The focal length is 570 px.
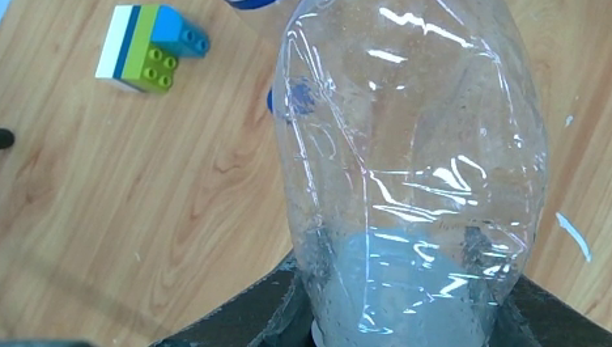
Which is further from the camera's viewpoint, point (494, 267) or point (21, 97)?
point (21, 97)

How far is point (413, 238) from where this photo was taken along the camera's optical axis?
0.296 feet

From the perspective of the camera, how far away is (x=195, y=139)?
0.47 metres

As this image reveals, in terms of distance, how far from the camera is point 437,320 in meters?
0.09

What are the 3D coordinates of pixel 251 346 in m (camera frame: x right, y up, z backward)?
(-0.007, -0.023, -0.076)

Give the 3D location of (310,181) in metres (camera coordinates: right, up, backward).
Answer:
(0.001, -0.001, -0.097)

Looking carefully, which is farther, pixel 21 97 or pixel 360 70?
pixel 21 97

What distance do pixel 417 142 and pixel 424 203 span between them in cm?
1.0

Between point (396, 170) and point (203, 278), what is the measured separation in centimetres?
36.0

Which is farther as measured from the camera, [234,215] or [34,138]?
[34,138]

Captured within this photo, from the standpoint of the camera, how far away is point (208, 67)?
0.48 meters

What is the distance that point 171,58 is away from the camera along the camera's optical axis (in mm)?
488

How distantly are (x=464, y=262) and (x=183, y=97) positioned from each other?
16.54 inches

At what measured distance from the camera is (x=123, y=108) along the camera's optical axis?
1.689 ft

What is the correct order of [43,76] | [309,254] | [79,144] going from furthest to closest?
[43,76], [79,144], [309,254]

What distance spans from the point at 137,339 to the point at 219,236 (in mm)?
99

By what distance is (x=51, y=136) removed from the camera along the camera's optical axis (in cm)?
54.9

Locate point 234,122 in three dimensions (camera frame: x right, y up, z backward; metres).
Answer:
(-0.053, 0.039, -0.453)

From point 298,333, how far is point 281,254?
1.038 ft

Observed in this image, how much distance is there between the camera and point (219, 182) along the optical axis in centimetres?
44.5

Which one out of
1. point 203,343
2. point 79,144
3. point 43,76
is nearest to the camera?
point 203,343

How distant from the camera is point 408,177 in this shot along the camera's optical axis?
0.09 meters

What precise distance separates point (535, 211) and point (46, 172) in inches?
20.39
